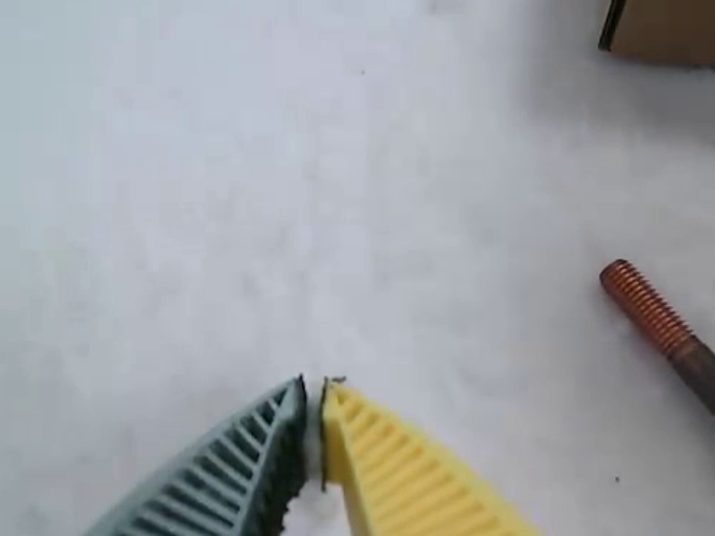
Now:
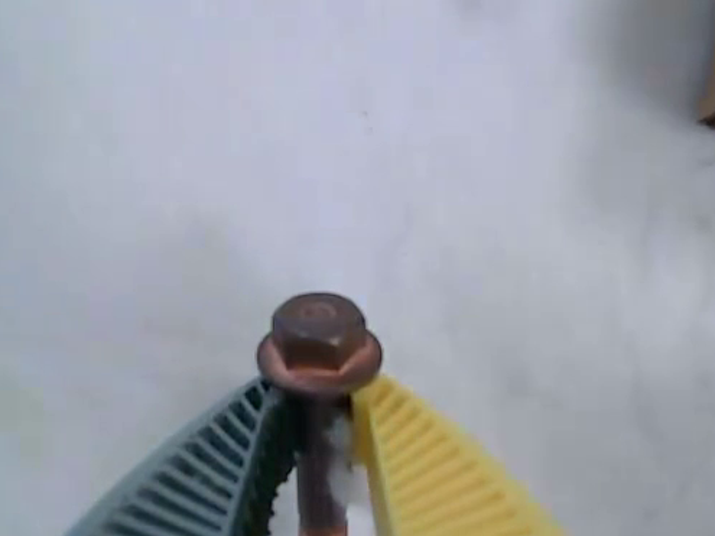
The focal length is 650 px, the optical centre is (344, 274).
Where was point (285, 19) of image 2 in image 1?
[300, 21]
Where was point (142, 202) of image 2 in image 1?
[189, 136]
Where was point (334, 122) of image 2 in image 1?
[335, 76]
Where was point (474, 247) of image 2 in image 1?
[448, 146]
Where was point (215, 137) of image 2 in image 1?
[247, 92]
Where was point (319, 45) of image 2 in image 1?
[325, 33]
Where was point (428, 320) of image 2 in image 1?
[413, 199]
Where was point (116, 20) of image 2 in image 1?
[181, 32]
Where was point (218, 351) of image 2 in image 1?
[241, 233]
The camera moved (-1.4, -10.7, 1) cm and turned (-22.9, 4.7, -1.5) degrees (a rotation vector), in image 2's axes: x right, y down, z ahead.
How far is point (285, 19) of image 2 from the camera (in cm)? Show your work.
Same point in image 1: (300, 21)
Lens distortion: small
Without the rotation = (300, 21) rotated by (22.9, -4.7, 1.5) degrees = (237, -365)
Parallax in y = -365 - 19 = -384 px
Pixels from centre = -365 - 274 = -639 px
Depth = (focal length * move down - pixels from centre * move ahead) / parallax = (650 * (-10.7) - (-639) * 1) / (-384) = (-6955 - (-639)) / (-384) = -6316 / (-384) = 16.4 cm
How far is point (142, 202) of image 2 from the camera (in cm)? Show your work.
Same point in image 1: (189, 136)
Lens distortion: small
Without the rotation = (189, 136) rotated by (22.9, -4.7, 1.5) degrees = (102, -194)
Parallax in y = -194 - 202 = -396 px
Pixels from centre = -194 - 274 = -468 px
Depth = (focal length * move down - pixels from centre * move ahead) / parallax = (650 * (-10.7) - (-468) * 1) / (-396) = (-6955 - (-468)) / (-396) = -6487 / (-396) = 16.4 cm
